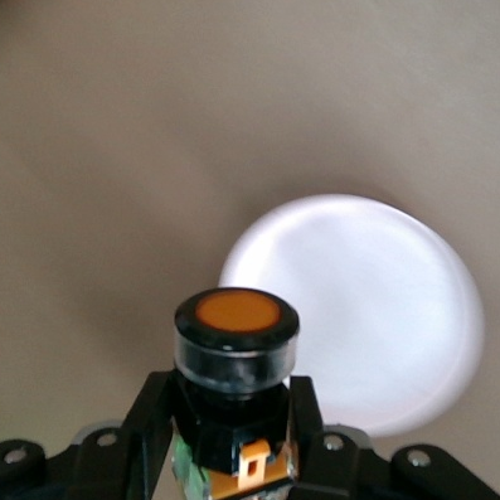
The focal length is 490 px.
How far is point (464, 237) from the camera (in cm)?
34.5
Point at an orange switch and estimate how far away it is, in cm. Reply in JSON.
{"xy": [236, 357], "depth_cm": 13.3}
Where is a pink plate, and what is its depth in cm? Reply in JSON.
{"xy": [377, 314], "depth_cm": 36.9}
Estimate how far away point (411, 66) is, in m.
0.331
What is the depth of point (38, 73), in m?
0.402
